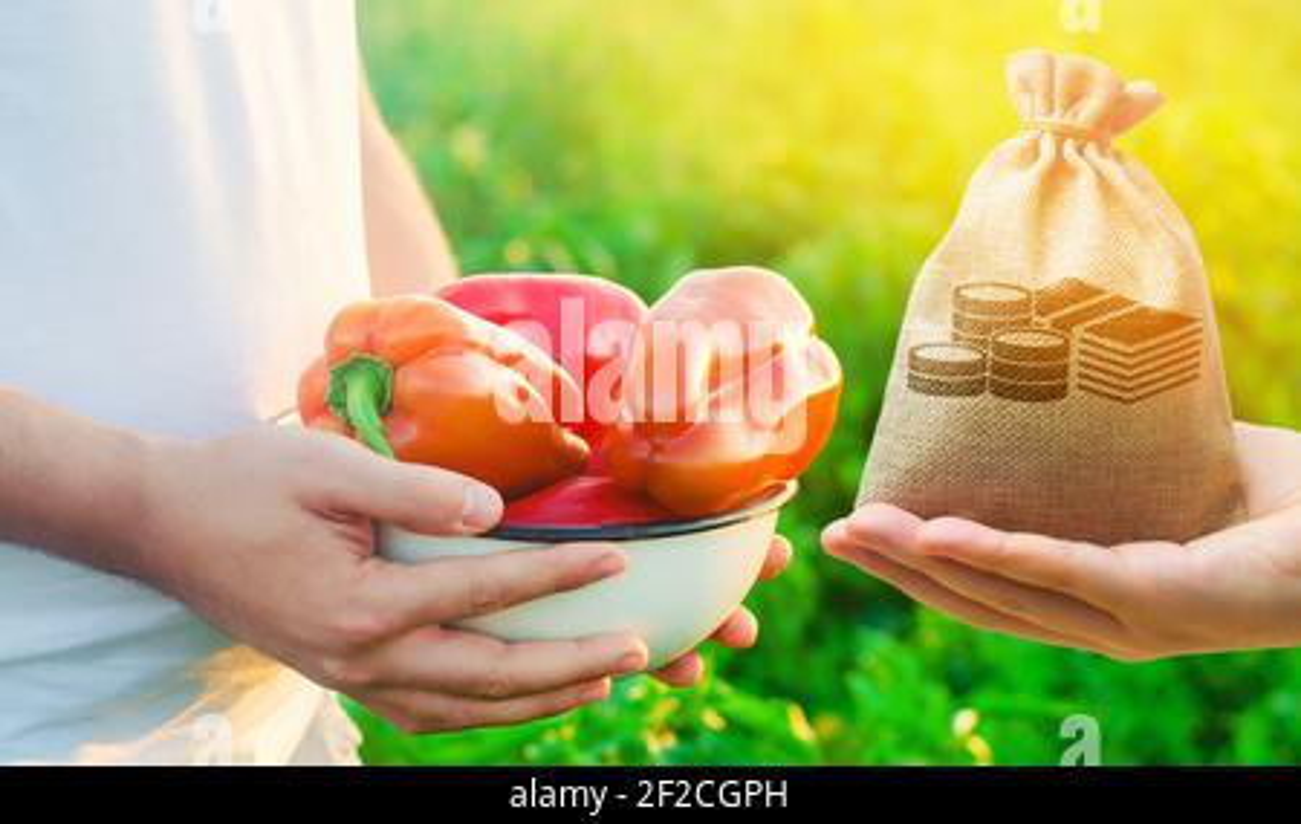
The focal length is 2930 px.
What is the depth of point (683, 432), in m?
1.105
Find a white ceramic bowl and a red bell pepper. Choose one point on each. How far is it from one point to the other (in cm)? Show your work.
White ceramic bowl: at (637, 597), depth ≈ 110.2 cm
Red bell pepper: at (443, 394), depth ≈ 109.5 cm
Difference in the image plane ≈ 10.5 cm
Depth difference = 110.2 - 109.5 = 0.7 cm
Total distance = √(difference in the image plane² + depth difference²) = √(10.5² + 0.7²) = 10.5 cm
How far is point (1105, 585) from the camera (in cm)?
118.1
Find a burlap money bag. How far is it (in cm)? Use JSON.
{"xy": [1062, 336], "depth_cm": 118.7}
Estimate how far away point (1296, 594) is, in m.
1.208
